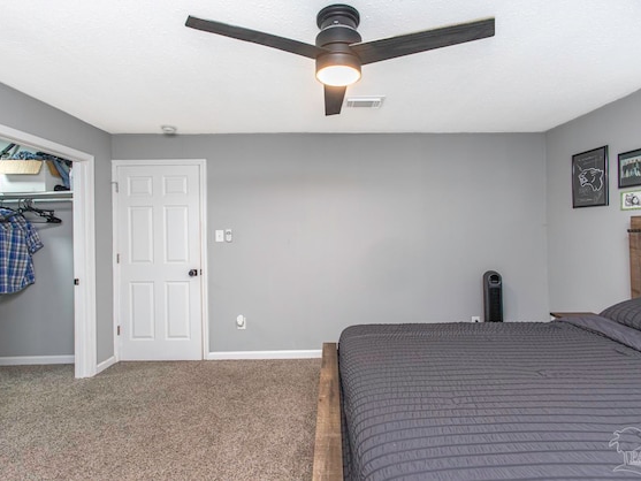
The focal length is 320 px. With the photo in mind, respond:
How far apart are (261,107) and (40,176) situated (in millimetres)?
2367

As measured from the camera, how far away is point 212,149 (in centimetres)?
346

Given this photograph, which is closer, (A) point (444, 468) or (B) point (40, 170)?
(A) point (444, 468)

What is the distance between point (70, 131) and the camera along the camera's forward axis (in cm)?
292

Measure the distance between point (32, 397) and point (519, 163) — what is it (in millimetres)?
5039

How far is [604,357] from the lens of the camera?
1.55 meters

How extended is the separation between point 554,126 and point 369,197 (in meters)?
1.99

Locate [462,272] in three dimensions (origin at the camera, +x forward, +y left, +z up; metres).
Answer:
(3.43, -1.54, -0.34)

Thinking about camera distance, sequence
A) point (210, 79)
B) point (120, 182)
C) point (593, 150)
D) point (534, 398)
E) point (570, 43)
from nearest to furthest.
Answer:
point (534, 398)
point (570, 43)
point (210, 79)
point (593, 150)
point (120, 182)

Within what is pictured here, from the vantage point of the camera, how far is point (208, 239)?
3.46 m

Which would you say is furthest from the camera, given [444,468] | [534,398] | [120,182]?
[120,182]

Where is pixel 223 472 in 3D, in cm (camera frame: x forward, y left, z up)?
(178, 53, -127)

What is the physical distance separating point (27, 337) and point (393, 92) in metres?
4.33

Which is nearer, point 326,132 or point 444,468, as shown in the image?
point 444,468

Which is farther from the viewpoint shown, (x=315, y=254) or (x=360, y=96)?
(x=315, y=254)

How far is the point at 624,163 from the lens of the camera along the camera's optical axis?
2509mm

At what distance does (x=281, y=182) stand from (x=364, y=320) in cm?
173

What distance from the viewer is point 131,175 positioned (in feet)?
11.4

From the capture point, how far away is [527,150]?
341 centimetres

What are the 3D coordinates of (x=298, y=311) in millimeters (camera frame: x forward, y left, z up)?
(3439, 229, -758)

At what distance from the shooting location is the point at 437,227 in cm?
344

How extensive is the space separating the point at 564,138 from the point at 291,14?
3020mm

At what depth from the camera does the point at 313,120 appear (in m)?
3.05
